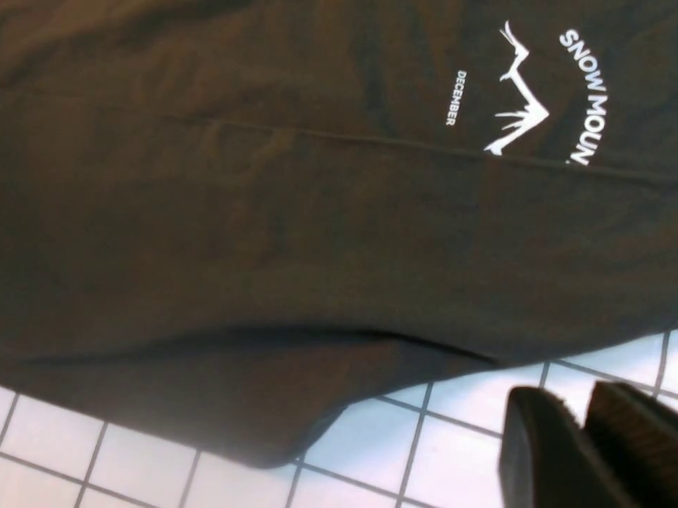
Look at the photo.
(1) Say the depth of the spot at pixel x=286, y=176. (in metres)
Solution: 0.322 m
(2) How far back from the lens is the spot at pixel x=356, y=67? (in metres)
Solution: 0.333 m
(3) The spot at pixel x=350, y=61 to the spot at pixel x=539, y=278, how far? (in metres)
Solution: 0.146 m
(4) Range to the spot at pixel x=351, y=185? (in metres)
Solution: 0.320 m
